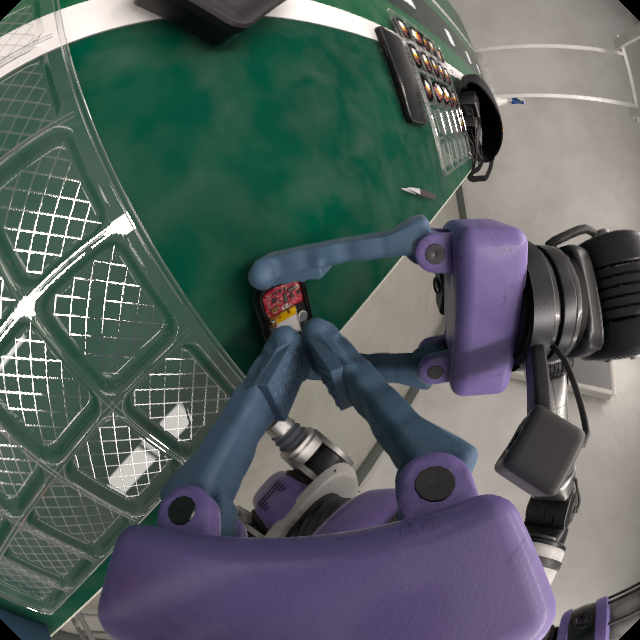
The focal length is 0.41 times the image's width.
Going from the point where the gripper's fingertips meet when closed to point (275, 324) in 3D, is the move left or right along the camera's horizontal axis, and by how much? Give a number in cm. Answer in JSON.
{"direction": "left", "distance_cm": 1.9}

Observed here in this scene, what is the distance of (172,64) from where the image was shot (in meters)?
0.08

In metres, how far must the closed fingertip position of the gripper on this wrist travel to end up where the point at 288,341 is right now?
0.02

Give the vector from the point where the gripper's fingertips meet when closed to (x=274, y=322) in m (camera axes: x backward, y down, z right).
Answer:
(-0.016, -0.011, -0.019)

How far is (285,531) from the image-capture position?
48.8 centimetres

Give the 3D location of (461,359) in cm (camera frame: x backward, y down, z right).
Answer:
(-11.2, 1.9, 6.7)

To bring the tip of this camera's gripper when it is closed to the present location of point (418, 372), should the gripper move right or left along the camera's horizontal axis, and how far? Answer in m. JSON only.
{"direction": "right", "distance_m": 0.063}

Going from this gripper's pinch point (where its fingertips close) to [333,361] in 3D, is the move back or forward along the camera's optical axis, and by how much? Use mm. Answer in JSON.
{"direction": "back", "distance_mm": 36}

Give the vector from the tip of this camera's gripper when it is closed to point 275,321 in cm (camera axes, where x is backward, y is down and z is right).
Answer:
(-1.6, -1.2, -1.8)

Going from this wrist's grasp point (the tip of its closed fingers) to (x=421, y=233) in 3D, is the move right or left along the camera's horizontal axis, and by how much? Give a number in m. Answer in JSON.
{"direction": "right", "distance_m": 0.052}

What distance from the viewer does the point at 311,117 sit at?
16.4 cm

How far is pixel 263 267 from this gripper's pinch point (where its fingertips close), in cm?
4.5

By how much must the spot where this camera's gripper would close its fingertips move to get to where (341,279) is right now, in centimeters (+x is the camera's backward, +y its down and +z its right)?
(-8.4, -4.7, 2.5)

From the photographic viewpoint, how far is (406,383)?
0.468ft

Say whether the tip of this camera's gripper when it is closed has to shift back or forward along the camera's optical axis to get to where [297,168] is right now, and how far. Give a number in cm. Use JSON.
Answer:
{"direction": "forward", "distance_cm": 3.1}

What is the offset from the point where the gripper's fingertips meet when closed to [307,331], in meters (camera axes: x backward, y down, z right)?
(0.017, -0.008, 0.002)

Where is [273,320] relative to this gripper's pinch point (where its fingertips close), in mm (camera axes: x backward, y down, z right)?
(-16, -12, -20)
